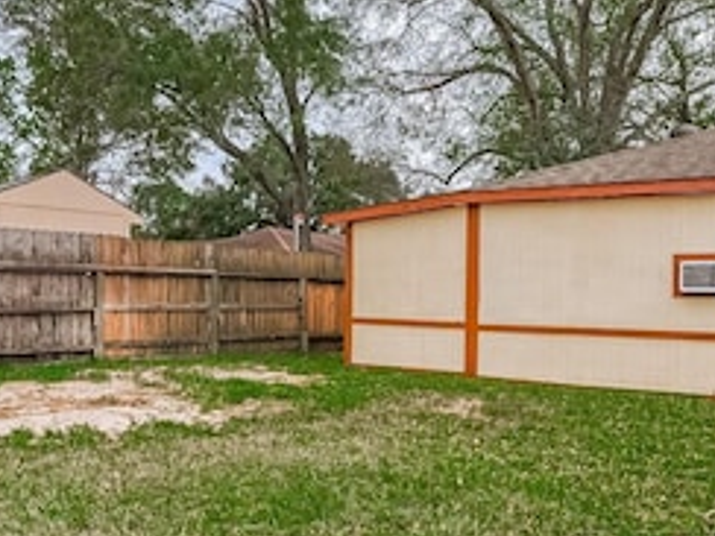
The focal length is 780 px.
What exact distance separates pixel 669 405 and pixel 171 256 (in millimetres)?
7230

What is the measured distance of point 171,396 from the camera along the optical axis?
23.8 feet

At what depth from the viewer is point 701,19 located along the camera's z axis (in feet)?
57.9

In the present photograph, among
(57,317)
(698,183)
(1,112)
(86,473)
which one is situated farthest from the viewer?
(1,112)

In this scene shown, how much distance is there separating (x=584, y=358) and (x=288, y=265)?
5878 mm

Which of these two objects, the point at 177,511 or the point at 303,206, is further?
the point at 303,206

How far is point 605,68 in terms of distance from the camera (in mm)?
17527

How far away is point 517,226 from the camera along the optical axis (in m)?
9.45

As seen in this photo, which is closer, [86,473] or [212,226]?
[86,473]

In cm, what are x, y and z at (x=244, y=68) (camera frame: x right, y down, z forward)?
(-254, -428, 1678)

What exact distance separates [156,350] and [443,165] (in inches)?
401

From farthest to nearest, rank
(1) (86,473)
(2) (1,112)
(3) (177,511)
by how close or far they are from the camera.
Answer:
(2) (1,112), (1) (86,473), (3) (177,511)

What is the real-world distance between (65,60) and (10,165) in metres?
16.0

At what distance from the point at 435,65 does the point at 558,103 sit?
291 centimetres

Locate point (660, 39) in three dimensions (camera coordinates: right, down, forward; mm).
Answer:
(6537, -4995, 18064)

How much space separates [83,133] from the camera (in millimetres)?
19998

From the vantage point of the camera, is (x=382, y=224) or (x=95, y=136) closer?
(x=382, y=224)

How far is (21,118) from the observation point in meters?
25.9

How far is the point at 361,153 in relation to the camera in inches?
782

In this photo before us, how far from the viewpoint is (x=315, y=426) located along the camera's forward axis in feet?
19.4

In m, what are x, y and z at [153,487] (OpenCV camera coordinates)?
(-1.09, 1.16, 3.95)

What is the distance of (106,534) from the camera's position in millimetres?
3202

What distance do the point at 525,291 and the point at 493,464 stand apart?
15.9 feet
